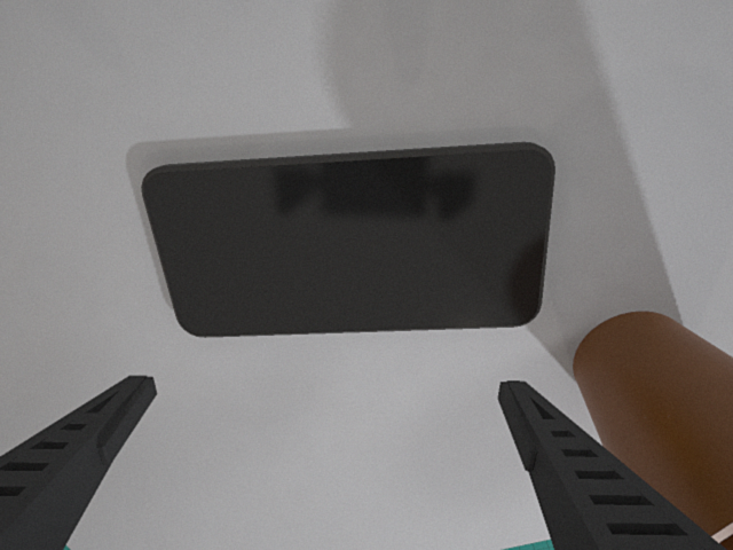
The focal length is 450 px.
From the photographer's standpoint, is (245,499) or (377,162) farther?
(245,499)

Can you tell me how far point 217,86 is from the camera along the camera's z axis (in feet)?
0.541

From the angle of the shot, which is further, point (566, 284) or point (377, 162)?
point (566, 284)

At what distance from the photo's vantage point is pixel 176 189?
0.568 ft

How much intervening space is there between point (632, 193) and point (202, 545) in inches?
11.86

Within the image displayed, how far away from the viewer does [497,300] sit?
0.186 metres

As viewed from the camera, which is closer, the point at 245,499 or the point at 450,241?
the point at 450,241

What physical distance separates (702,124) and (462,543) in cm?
24.3

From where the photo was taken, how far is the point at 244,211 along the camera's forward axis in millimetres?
176

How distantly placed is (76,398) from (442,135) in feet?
0.727

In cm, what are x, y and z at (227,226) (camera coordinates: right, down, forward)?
(-5.6, -1.9, 17.8)

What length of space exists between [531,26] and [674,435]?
0.139 metres

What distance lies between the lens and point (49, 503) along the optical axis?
0.078 m

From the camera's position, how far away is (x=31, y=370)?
8.81 inches

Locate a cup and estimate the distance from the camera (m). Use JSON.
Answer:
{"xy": [664, 411], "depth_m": 0.141}

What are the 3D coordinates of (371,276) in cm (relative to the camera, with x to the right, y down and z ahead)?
(0.2, 0.1, 18.4)

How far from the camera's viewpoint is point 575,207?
0.177m

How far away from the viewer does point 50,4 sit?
0.514ft

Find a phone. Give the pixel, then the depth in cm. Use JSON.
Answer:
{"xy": [355, 240], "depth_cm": 17.8}
